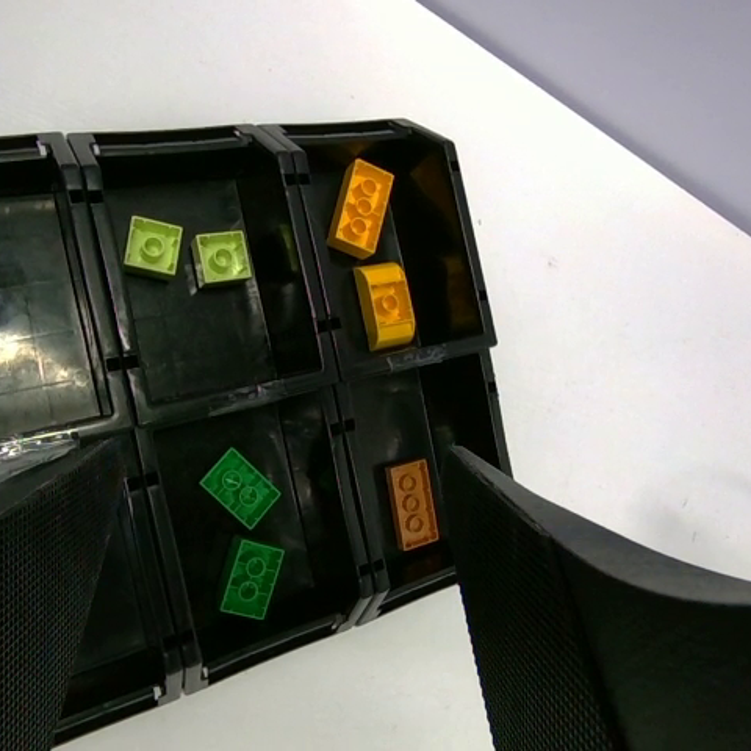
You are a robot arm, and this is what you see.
(1) What is the distance that the fingertips are from the orange brick at pixel (415, 515)?
Solution: 0.33 m
(2) What is the projected distance from the fingertips to the green lego at pixel (233, 481) along the approach direction?
Solution: 0.12 m
(3) Tell me if the green lego at pixel (233, 481) is further right than the fingers. (Y/N)
Solution: N
